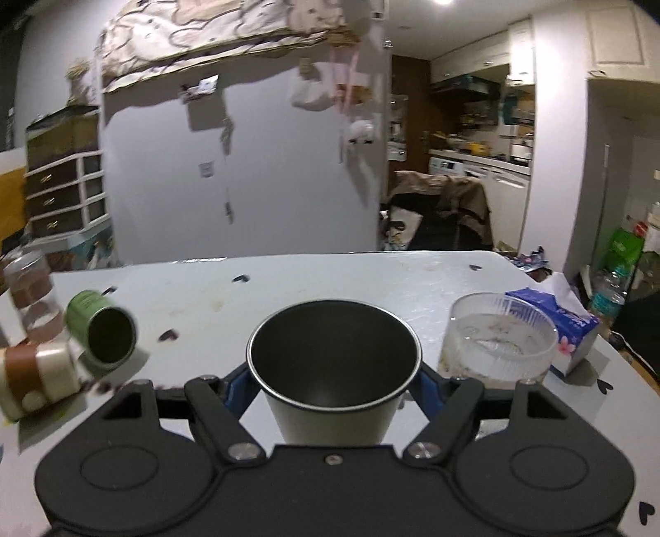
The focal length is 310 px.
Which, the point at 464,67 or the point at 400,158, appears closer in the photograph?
the point at 464,67

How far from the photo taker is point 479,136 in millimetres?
2597

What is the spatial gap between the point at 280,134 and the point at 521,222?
1.518 meters

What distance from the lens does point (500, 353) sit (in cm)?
14.1

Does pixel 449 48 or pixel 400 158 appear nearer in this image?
pixel 449 48

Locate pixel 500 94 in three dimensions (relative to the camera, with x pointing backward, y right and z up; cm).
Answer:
(-211.9, 149.8, 176.2)

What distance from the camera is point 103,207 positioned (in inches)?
37.33

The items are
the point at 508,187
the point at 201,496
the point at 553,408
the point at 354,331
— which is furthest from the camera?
the point at 508,187

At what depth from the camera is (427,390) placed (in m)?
0.108

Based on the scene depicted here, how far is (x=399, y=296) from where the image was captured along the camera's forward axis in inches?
17.08

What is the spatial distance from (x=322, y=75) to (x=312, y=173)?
37.2 centimetres

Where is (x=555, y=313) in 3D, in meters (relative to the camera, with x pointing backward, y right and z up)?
(-0.272, 0.238, -0.029)

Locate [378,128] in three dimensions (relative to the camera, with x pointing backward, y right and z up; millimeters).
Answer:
(-1002, 151, 570)

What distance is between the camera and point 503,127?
7.206 feet

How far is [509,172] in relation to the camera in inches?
67.30

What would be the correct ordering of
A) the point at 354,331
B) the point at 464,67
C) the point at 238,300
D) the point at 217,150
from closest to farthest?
the point at 354,331 → the point at 238,300 → the point at 217,150 → the point at 464,67

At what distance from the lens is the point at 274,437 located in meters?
0.224

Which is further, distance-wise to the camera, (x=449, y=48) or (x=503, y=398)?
(x=449, y=48)

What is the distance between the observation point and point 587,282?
1.213 metres

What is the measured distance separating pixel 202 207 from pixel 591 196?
183.1 centimetres

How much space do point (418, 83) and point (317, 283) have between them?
318.4cm

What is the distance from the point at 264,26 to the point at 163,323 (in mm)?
1020

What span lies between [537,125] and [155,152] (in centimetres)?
194.6
